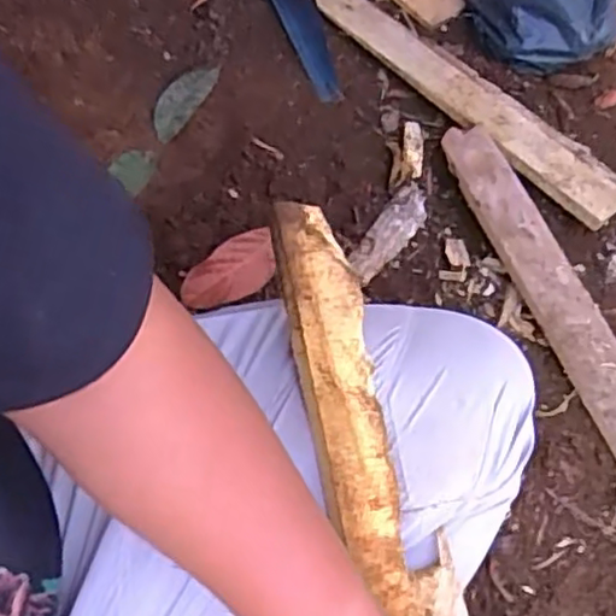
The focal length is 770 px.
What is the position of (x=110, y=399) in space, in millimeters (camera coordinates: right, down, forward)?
(-88, 41, 365)

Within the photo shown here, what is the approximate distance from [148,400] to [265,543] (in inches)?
3.67

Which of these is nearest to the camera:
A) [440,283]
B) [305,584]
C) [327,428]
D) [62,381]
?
[62,381]

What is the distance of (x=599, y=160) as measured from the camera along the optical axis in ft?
2.803

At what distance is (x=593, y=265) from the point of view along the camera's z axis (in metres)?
0.808

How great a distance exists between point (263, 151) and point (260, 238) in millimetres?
126

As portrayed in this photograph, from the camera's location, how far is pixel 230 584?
39.9 centimetres

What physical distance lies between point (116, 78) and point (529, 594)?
65.8cm

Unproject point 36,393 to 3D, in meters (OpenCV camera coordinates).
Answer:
(-0.112, 0.035, 0.340)

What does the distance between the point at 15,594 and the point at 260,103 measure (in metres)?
0.622

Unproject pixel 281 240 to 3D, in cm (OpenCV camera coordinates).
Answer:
(-1.6, -4.5, 51.5)

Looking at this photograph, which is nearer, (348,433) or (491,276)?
(348,433)

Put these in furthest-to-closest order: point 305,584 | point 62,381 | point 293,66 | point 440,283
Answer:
point 293,66, point 440,283, point 305,584, point 62,381

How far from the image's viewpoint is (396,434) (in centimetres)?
52.9

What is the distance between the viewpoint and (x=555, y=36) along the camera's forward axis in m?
0.900

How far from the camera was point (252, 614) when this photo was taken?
1.319 ft

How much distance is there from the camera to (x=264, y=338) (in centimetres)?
54.7

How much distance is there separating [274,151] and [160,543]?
1.732ft

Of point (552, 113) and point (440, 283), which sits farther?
point (552, 113)

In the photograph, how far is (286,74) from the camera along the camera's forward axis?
902 millimetres

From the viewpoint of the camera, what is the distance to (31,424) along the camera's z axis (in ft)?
1.241

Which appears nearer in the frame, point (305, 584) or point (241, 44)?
point (305, 584)

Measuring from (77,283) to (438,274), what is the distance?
0.522 meters
